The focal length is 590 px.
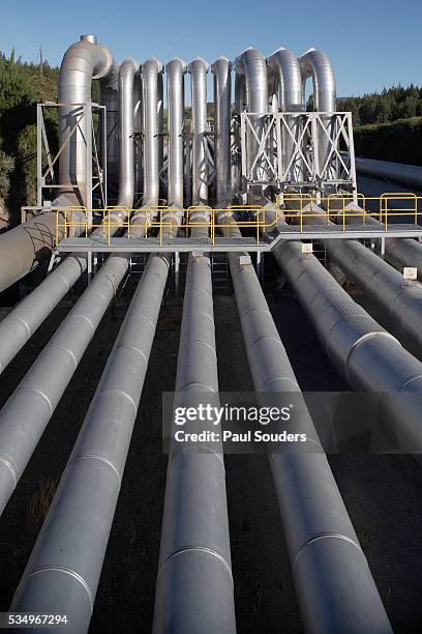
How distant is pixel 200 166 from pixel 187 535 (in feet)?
68.8

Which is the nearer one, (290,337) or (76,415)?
(76,415)

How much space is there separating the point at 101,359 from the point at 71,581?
9035 millimetres

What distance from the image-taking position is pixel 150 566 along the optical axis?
25.6ft

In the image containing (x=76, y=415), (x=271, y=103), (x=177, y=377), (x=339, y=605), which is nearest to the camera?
(x=339, y=605)

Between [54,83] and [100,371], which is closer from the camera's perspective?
[100,371]

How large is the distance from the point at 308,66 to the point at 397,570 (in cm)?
2011

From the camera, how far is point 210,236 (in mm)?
19516

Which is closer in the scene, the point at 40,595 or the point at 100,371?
the point at 40,595

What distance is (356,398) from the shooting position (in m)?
10.5

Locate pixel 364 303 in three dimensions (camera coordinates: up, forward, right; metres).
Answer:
(0.40, 16.88, 4.43)

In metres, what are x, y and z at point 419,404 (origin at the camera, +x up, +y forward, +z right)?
(-1.15, 7.71, 2.74)

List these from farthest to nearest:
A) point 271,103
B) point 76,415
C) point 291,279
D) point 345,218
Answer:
point 271,103 > point 345,218 > point 291,279 > point 76,415

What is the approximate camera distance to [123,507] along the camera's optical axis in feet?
29.6

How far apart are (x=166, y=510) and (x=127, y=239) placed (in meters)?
11.9

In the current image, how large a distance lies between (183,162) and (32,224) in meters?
10.7

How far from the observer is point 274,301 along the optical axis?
57.4 ft

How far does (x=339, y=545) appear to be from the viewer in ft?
18.0

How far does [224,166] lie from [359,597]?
21.4 metres

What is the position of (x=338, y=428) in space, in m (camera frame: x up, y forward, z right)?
(-1.99, 10.47, 2.28)

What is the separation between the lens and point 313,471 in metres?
6.71

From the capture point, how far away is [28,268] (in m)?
15.5

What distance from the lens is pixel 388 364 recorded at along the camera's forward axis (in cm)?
891
